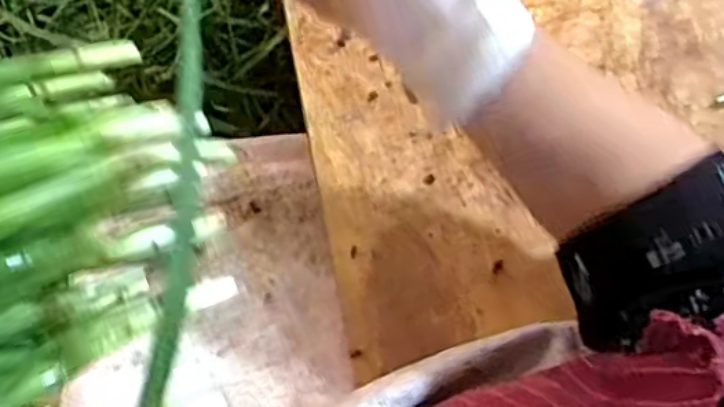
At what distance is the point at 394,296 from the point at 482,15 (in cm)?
18.5

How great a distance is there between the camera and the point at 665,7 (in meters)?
0.48

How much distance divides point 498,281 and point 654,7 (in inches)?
7.83

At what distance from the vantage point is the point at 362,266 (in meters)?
0.44

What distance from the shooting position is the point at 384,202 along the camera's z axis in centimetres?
44.5

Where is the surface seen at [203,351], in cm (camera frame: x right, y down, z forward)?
(-9.3, 8.4, 45.0)

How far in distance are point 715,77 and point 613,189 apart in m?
0.18

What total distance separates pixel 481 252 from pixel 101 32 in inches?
20.64

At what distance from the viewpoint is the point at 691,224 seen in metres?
0.34

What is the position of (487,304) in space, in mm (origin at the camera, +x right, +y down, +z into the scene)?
(70, 55, 447)

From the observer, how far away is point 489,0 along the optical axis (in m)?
0.32

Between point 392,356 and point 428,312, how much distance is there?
1.25 inches

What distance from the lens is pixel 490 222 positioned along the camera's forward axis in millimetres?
453

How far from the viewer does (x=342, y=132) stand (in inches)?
17.49

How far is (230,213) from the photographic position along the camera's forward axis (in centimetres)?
48.3

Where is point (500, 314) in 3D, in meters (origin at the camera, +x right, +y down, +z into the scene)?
(0.076, 0.060, 0.446)

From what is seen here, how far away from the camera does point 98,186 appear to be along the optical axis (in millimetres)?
202
